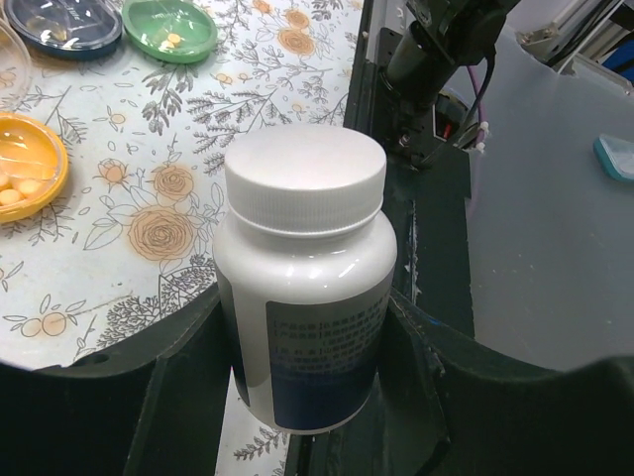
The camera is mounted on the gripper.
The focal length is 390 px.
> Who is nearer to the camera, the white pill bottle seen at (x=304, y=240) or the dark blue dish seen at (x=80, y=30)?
the white pill bottle
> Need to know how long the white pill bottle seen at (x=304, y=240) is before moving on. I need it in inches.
approx. 3.6 in
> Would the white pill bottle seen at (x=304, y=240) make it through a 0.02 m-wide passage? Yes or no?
no
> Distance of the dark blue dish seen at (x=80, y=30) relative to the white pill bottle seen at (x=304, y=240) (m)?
approx. 0.302 m
